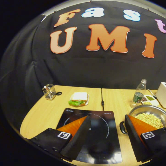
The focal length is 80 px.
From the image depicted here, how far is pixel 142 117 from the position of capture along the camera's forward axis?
0.852ft

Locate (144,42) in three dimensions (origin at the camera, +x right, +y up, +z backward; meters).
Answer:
(0.492, 0.419, -0.376)

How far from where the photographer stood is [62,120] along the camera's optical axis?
0.336 m

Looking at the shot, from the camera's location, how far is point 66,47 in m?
0.613

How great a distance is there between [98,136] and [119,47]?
0.697 meters

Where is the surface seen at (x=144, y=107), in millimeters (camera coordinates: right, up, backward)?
(330, -161, -282)

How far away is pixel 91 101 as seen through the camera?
529 mm

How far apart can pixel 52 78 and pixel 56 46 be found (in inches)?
17.13

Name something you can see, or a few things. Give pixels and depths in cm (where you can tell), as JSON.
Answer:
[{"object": "wire basket", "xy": [48, 93]}, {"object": "steel pot", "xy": [143, 108], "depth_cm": 28.6}, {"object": "sandwich plate", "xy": [79, 99], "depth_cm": 49.9}, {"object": "black induction cooktop", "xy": [94, 136], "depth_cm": 23.3}]

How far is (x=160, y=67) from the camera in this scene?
41.8cm

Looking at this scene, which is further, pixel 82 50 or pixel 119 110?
pixel 82 50

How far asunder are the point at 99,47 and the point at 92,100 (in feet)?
1.623

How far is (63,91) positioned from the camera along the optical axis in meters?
0.691

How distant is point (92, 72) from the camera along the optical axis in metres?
0.687

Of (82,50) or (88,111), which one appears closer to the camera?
(88,111)

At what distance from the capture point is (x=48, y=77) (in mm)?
873

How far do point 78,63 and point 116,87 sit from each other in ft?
1.531
